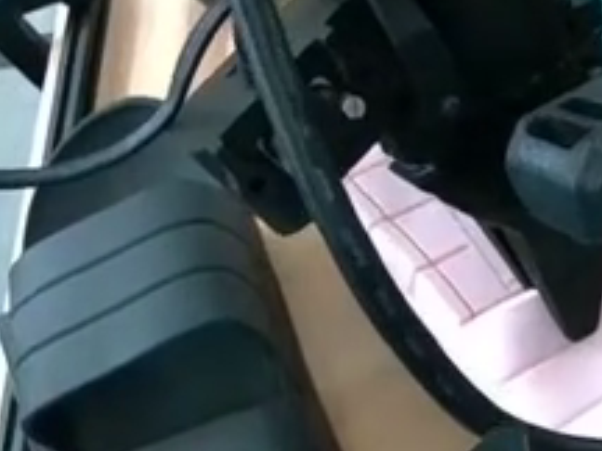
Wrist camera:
the surface at (57, 207) depth:
39.4 cm.
farther of the surface at (82, 391) and the surface at (483, 193):
The surface at (82, 391).
est. distance the surface at (229, 385) to the surface at (57, 207):
10.7 cm.
the surface at (229, 385) depth estimate:
34.3 cm.
the surface at (472, 6) vs the surface at (600, 324) nearer camera:
The surface at (472, 6).
distance between the surface at (82, 391) and the surface at (483, 193):
16.8 cm.
depth to the surface at (466, 238):
33.0 cm.
